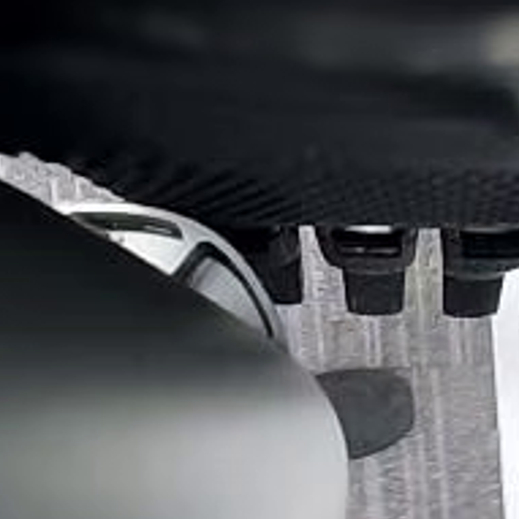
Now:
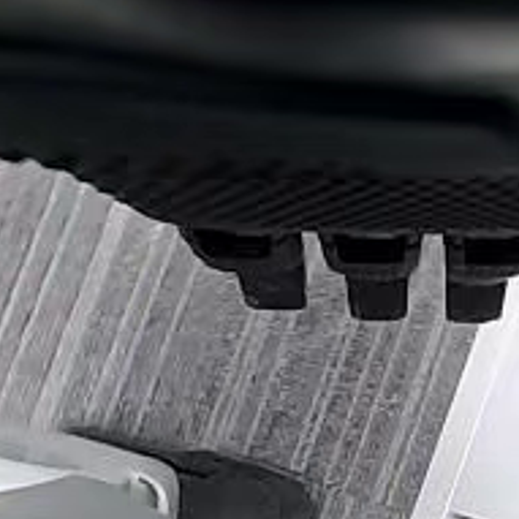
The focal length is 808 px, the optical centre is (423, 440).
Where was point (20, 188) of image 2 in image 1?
hidden
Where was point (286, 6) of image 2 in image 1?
on the gripper
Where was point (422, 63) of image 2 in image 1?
on the gripper
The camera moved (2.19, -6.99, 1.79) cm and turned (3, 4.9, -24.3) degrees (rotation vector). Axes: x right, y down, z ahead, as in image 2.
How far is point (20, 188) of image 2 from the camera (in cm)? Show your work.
Match in image 1: hidden, so can't triangulate
Depth ~ 55.6 cm
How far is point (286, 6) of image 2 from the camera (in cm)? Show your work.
Match in image 1: it moves with the camera, so can't triangulate
Depth ~ 5.0 cm
